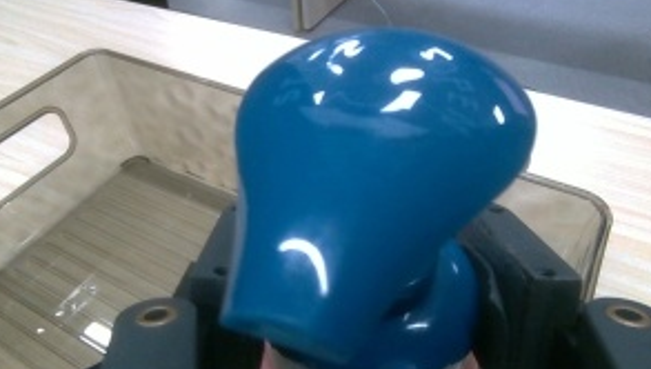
Query: What's the distance between the point at <427, 338> and the point at <169, 221>? Give it in millimeters.
Result: 229 mm.
Query: Judging by depth only, is the point at <534, 225> nearer to the viewer than the point at <141, 121>? Return a boolean.
Result: True
Query: Can you estimate how far the point at <141, 121> is from the spot at <381, 187>? Give it in millimeters.
Result: 262 mm.
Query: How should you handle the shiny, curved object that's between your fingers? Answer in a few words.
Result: Grip firmly but gently; it may slip.
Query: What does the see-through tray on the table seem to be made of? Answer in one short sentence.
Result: It seems to be made of clear, tinted plastic.
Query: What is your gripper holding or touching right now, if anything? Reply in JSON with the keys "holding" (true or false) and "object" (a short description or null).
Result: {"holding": true, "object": "glossy blue rounded object"}
